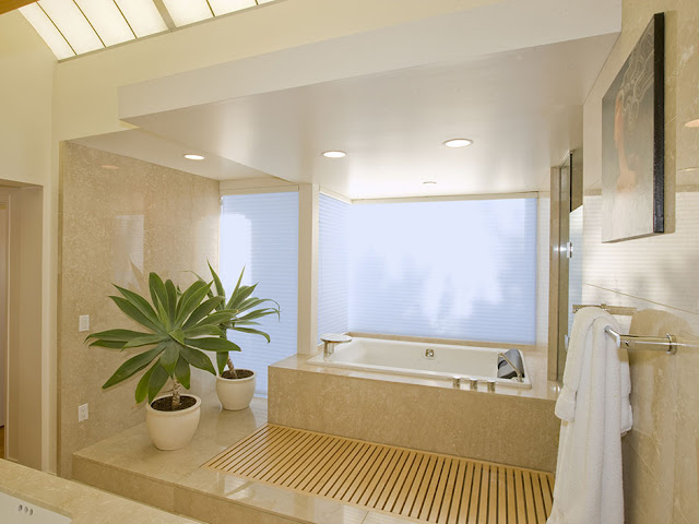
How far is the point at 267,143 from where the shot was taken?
2.41m

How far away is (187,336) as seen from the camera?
2689mm

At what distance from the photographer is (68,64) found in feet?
8.97

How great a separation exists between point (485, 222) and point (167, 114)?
3.08 m

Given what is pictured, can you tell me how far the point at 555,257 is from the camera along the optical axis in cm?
302

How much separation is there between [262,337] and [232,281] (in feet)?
2.13

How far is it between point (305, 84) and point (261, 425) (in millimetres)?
2521

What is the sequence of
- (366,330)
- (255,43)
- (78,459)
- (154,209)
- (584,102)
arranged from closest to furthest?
(584,102), (255,43), (78,459), (154,209), (366,330)

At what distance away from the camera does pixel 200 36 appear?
2.35 metres

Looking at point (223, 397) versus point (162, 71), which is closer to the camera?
point (162, 71)

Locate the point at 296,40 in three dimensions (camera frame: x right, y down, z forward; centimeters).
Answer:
(-27, -112, 208)

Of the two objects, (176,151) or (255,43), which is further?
(176,151)

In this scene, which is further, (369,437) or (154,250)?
(154,250)

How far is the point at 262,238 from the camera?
157 inches

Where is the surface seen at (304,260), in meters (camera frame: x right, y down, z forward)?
(-0.40, -0.01, 3.68)

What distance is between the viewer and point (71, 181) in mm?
2723

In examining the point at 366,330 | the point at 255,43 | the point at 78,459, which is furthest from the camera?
the point at 366,330

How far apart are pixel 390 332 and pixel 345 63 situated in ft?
10.8

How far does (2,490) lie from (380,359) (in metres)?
3.15

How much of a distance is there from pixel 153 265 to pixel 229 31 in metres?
1.97

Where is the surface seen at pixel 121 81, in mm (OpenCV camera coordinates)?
(-1428, -1133, 2584)

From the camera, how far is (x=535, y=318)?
3.85 m

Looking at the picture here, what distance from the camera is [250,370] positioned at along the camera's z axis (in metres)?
3.73
